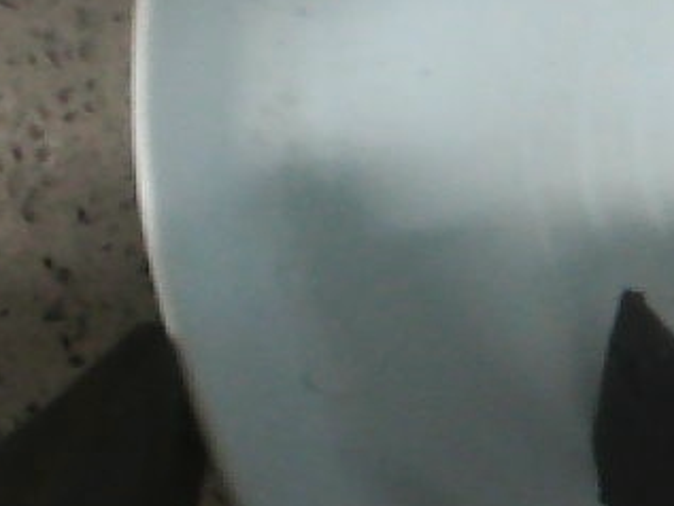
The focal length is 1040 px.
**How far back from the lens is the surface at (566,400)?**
around 4.9 inches

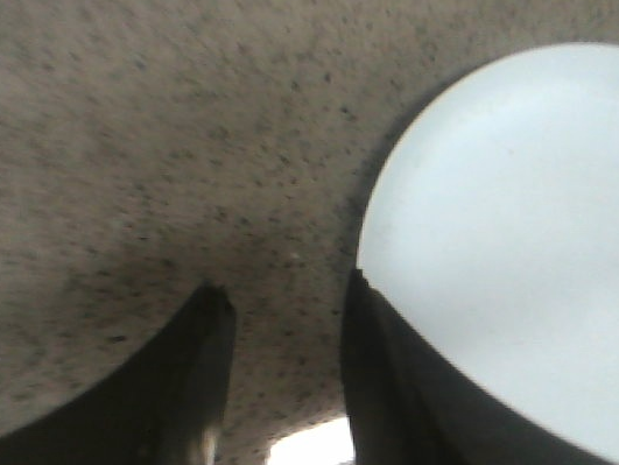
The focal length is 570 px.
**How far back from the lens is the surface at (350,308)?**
around 5.3 inches

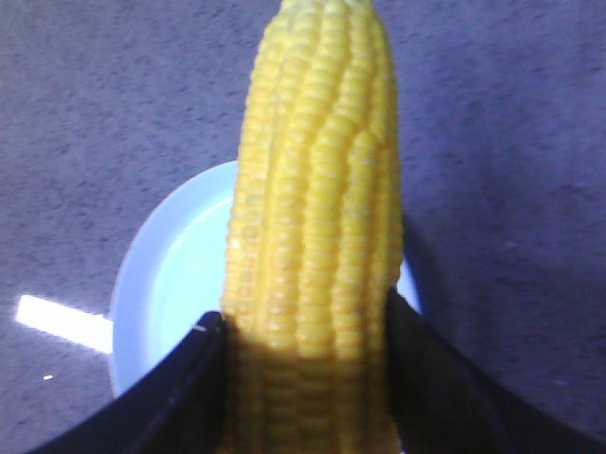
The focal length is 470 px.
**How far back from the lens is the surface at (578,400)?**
around 7.5 inches

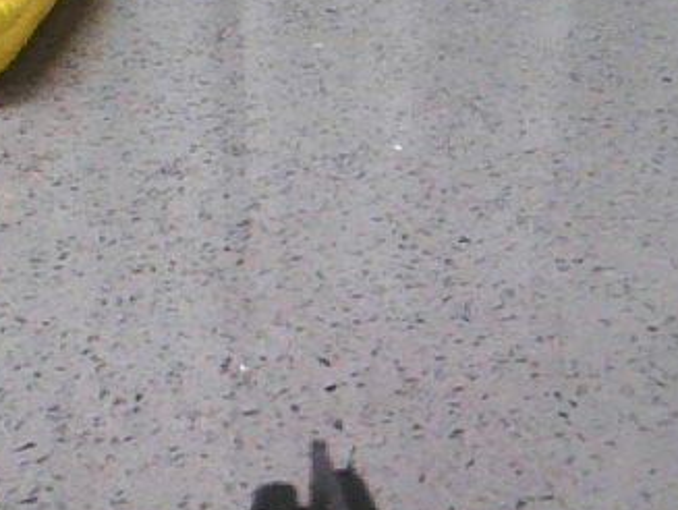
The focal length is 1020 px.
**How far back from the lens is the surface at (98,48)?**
around 14.1 inches

